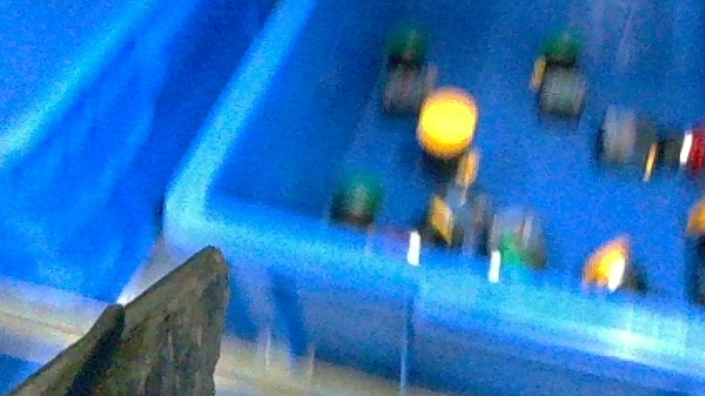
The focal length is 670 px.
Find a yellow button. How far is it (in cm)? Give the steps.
Pixel: (451, 112)
Opposite edges: (419, 123), (476, 123)
Size in the image = 476 - 419 = 57 px
Actual size ≈ 4.1 cm
Distance = focal length × actual size / size in the image = 670 × 4.1 / 57 = 48.2 cm
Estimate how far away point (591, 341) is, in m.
0.266
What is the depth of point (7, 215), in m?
0.323
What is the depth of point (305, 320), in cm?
32.6
